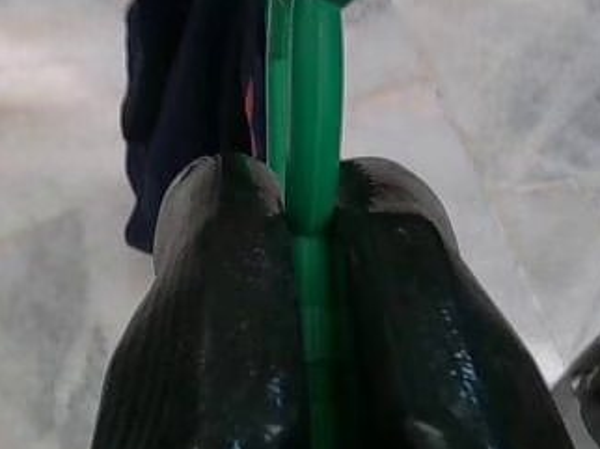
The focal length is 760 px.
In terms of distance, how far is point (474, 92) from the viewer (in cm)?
91.8

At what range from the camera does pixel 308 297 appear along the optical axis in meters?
0.07

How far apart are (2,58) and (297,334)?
875mm

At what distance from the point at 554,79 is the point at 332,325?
0.94 metres

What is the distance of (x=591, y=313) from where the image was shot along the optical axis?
2.797 ft

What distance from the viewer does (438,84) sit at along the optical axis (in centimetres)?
91.6

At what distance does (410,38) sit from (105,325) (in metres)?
0.50

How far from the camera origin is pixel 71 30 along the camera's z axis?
2.825 ft

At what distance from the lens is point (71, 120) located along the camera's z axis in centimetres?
83.7

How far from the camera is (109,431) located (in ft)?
0.21

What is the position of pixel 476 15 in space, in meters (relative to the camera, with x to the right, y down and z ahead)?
(0.222, -0.264, 0.945)

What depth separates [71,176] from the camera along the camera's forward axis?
82.3 centimetres

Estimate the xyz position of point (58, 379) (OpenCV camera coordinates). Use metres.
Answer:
(-0.248, 0.158, 0.774)

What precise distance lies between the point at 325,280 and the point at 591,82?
953mm

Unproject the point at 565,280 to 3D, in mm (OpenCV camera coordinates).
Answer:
(291, 59, 861)

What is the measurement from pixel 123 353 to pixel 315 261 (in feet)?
0.07

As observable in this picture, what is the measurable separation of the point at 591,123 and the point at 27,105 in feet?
2.20

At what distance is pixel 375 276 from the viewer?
0.07m
